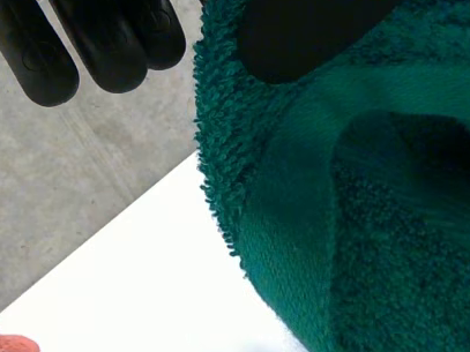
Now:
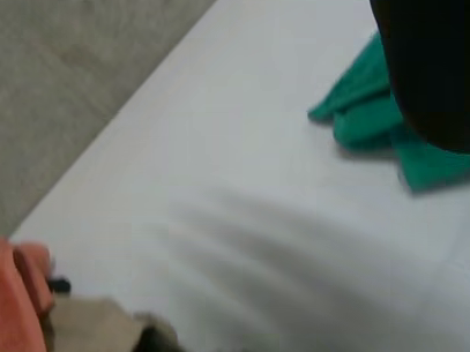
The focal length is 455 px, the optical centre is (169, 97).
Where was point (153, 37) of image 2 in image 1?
[190, 123]
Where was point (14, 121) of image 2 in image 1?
[33, 187]
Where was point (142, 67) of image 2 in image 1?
[174, 152]
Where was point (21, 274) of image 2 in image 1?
out of view
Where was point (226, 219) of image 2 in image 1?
out of view
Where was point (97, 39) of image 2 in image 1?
[134, 117]
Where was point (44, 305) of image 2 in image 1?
out of view
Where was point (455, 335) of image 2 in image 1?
out of view
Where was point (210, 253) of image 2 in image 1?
out of view
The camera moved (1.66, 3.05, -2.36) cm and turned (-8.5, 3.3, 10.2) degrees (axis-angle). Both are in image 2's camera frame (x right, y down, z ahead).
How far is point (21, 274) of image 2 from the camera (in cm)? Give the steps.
Match in image 1: out of view, so can't triangulate
Depth: about 34.8 cm
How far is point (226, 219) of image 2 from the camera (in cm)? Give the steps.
Match in image 1: out of view, so can't triangulate
Depth: about 33.2 cm
